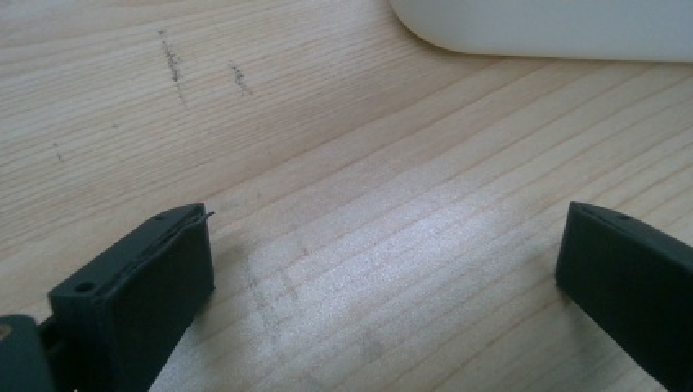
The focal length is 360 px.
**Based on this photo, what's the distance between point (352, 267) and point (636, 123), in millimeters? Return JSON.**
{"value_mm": 109}

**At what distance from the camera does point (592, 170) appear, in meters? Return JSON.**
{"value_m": 0.111}

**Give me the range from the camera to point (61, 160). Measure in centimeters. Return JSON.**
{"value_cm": 11.4}

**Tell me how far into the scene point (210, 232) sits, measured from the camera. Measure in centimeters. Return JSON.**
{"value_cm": 10.1}

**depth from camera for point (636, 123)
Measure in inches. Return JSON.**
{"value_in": 4.7}

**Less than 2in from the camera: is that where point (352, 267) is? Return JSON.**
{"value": false}

